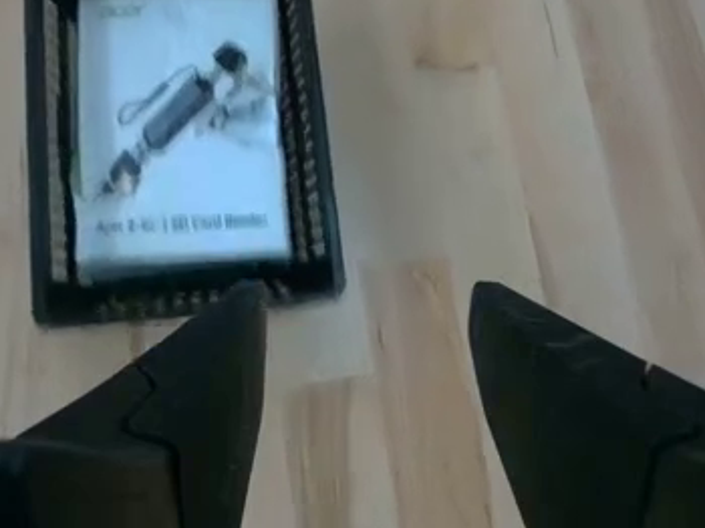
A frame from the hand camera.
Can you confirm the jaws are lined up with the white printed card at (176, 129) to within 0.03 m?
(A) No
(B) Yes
A

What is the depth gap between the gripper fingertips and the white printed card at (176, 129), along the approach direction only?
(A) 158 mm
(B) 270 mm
A

